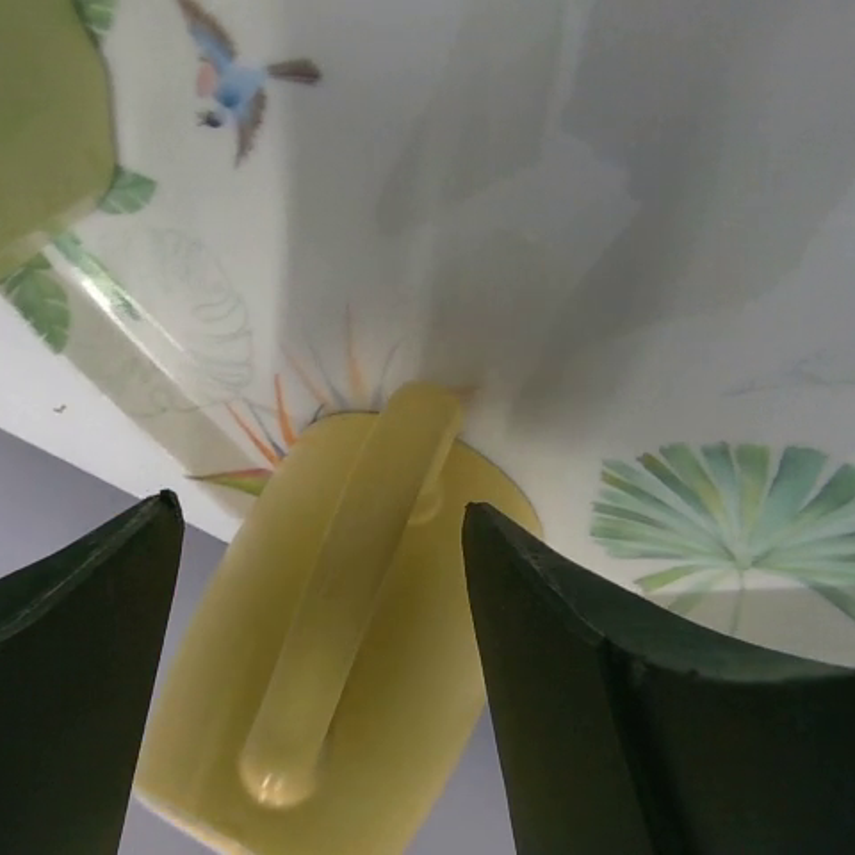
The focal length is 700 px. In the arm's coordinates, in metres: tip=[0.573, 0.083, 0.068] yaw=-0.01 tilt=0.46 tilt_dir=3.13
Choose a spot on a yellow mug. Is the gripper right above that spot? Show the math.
Yellow mug: pixel (330, 713)
Where the gripper would land: (402, 384)
Offset right in the picture ≈ 0.019 m (measured in the arm's xy plane; from this camera angle, the point appears left of the landing spot)
Offset up in the picture ≈ -0.010 m
Picture right, in the arm's axes = (cos(yaw), sin(yaw)) = (cos(-0.01), sin(-0.01)) = (1.000, -0.010)
Picture up, in the arm's axes = (-sin(yaw), cos(yaw)) = (0.010, 1.000)
Move = offset right · picture right + offset up · picture up = 0.019 · (1.000, -0.010) + (-0.010) · (0.010, 1.000) = (0.019, -0.010) m
Goal = tip + move = (0.573, 0.083) + (0.019, -0.010) = (0.592, 0.073) m
Length of the move = √(0.019² + (-0.010)²) = 0.021 m
Lined up (within 0.02 m)? 0.021 ≥ 0.02, so no
